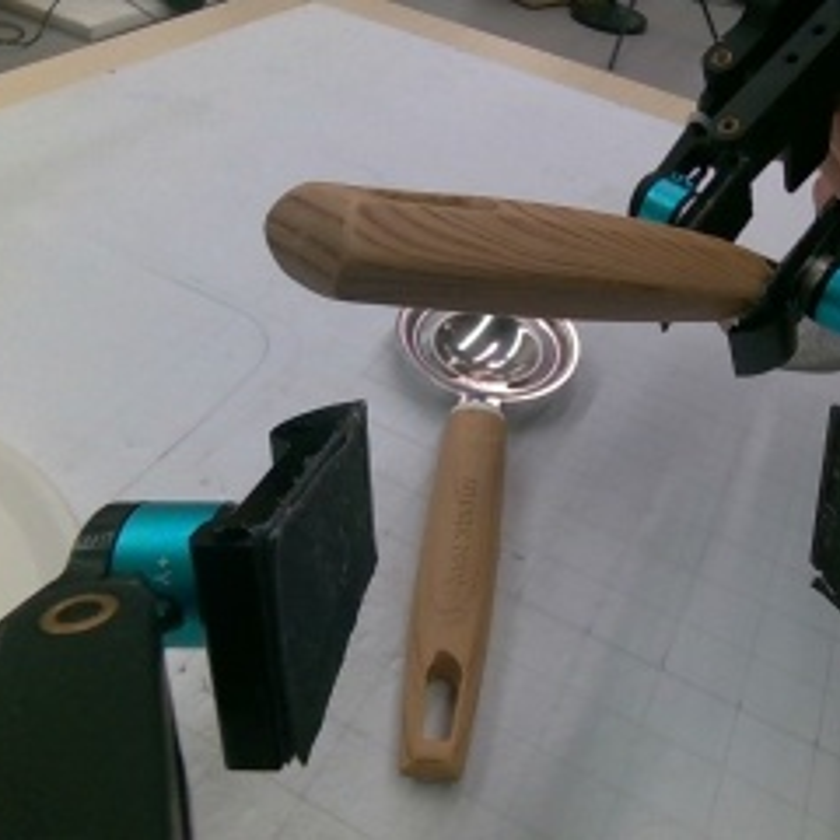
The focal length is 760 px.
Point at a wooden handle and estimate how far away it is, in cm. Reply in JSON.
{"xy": [376, 246], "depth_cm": 9.0}
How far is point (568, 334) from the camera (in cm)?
31.4
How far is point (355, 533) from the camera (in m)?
0.094
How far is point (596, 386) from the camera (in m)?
0.313
